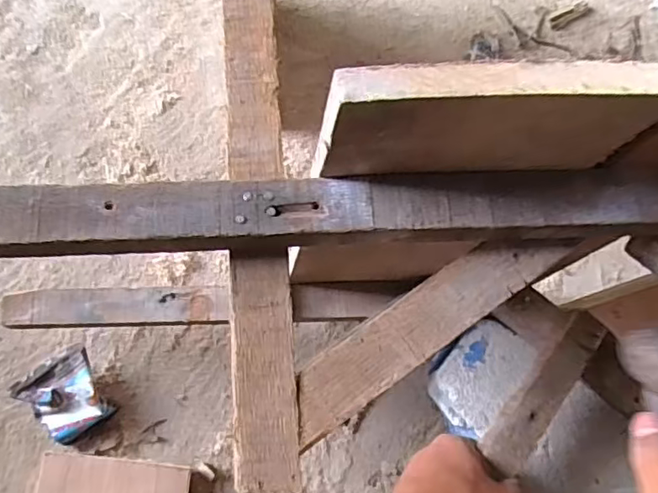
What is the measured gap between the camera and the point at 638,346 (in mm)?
306

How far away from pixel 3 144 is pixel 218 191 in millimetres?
412

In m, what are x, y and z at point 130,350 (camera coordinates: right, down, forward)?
(-0.186, 0.098, 0.512)

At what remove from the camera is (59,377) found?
0.469 metres

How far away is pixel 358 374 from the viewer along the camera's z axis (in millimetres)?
273

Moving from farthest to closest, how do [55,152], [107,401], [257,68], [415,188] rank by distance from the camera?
[55,152] > [107,401] > [257,68] > [415,188]

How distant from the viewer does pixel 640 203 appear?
0.294 metres

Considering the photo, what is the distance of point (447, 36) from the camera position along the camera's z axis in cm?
66.6

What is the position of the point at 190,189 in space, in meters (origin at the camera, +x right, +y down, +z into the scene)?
(-0.067, -0.027, 0.266)

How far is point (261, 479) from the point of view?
0.822 feet

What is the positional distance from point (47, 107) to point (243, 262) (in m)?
0.420

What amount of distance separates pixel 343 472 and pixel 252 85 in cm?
35.7

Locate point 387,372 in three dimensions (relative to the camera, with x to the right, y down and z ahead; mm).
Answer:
(28, 61, 275)

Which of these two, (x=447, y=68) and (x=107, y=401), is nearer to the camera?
(x=447, y=68)

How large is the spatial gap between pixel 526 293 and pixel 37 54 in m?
0.555

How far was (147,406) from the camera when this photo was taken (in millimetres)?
496

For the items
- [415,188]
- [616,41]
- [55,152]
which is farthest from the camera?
[616,41]

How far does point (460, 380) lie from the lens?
0.477 metres

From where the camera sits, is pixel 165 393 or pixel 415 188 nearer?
pixel 415 188

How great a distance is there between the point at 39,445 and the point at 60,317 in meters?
0.135

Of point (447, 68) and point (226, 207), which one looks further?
point (226, 207)

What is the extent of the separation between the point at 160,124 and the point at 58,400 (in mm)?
293

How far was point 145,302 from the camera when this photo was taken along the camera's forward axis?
17.79 inches
